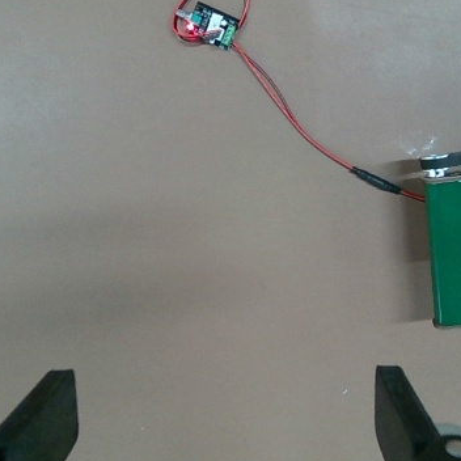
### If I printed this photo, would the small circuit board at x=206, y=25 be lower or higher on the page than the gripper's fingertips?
higher

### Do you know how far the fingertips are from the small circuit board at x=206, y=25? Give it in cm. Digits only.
44.1

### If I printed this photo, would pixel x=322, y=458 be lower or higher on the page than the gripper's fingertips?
lower

